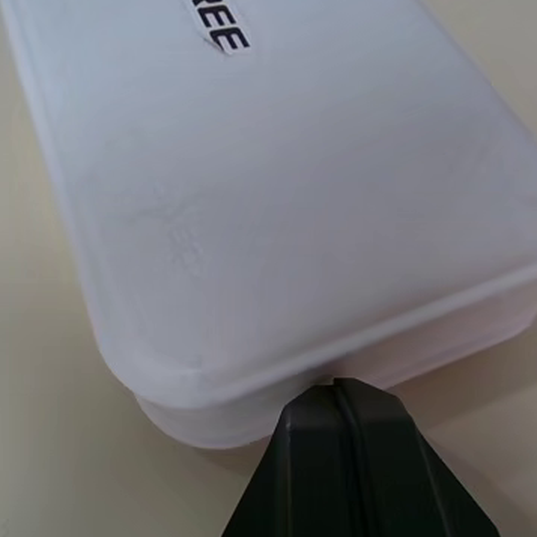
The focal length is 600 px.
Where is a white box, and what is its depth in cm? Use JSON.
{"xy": [306, 199], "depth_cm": 9.4}
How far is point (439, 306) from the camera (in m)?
0.09
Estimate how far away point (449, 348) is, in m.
0.10
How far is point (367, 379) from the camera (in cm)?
9.5
